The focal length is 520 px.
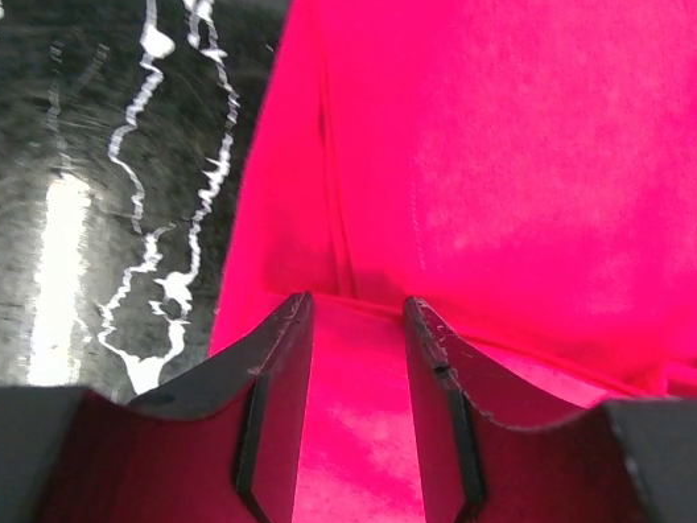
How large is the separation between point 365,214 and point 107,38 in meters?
0.084

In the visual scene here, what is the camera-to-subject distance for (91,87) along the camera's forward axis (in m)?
0.138

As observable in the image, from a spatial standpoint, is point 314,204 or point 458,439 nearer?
point 458,439

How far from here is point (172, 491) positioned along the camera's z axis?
0.054m

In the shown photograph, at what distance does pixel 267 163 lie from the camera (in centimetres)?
14.7

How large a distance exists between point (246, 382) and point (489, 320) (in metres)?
0.105

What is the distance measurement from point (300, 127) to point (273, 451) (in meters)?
0.089

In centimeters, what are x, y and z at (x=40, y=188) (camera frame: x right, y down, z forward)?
(-8.4, -2.0, 14.2)

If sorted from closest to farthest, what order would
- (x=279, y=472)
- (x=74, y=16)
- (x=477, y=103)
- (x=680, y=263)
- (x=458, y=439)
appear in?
1. (x=458, y=439)
2. (x=279, y=472)
3. (x=74, y=16)
4. (x=477, y=103)
5. (x=680, y=263)

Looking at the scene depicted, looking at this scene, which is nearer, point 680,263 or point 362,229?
point 362,229

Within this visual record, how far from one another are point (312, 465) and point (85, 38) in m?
0.141

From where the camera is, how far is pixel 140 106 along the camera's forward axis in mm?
141

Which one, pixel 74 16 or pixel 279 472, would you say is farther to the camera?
pixel 74 16

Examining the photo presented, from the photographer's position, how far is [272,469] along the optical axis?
93 mm

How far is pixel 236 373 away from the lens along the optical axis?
3.54 inches

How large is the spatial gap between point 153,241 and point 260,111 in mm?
49

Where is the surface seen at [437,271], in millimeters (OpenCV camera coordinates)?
(28, 3, 162)

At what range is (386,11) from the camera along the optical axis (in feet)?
0.463

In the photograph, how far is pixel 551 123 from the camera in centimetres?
16.0

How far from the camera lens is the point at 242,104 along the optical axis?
0.147 metres

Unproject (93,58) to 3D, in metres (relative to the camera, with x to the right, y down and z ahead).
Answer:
(-0.068, -0.054, 0.136)

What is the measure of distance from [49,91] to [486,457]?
0.139 meters

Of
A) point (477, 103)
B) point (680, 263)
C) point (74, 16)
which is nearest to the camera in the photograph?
point (74, 16)
